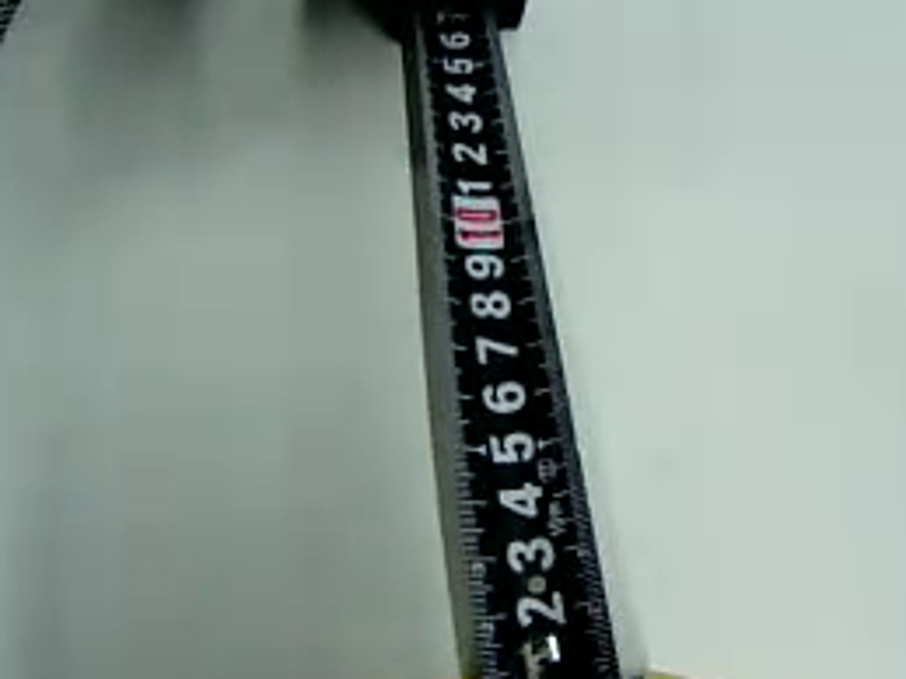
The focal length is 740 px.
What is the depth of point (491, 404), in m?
0.136
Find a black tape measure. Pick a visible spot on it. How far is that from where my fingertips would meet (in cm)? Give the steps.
Where the fingertips would meet: at (559, 673), depth: about 12.5 cm
Black tape measure: at (522, 537), depth: about 12.7 cm
Forward = object depth - fingertip depth = 12.7 - 12.5 = 0.2 cm
Right of the fingertips: about -0.7 cm
Down from the fingertips: about -2.6 cm
Distance = sqrt(forward^2 + right^2 + down^2) = sqrt(0.2^2 + (-0.7)^2 + (-2.6)^2) = 2.7 cm
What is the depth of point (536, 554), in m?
0.125
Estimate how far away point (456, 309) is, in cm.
14.2
